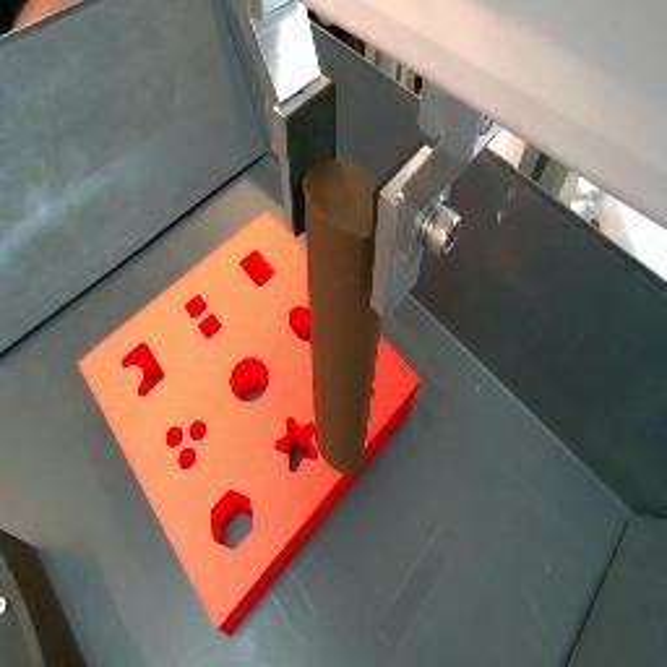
> The spot at pixel (22, 618) or the spot at pixel (386, 170): which one is nearer the camera?
The spot at pixel (22, 618)
> Please tell me the depth of the red block at (233, 392) as seen from the camera. Use centimeters.
37.9 cm
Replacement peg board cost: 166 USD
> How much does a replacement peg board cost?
A replacement peg board costs 166 USD.
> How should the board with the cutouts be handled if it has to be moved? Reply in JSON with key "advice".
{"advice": "Move the gripper clear first, then lift the board by its outer edges and keep it flat."}
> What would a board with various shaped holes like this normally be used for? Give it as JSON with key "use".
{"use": "peg insertion or shape-matching tasks, where pieces are fitted into matching holes"}
> Camera distance of the spot at pixel (207, 483)? Use centimeters.
33.2 cm
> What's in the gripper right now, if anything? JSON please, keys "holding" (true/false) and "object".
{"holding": true, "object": "brown cylindrical peg"}
